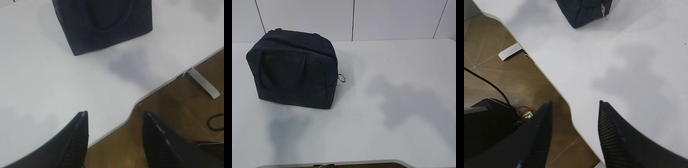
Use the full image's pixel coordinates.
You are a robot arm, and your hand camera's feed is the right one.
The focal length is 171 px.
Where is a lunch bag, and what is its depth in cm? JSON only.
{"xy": [584, 10], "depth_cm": 44.0}
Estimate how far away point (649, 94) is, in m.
0.46
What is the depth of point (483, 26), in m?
1.42
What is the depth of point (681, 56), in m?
0.52
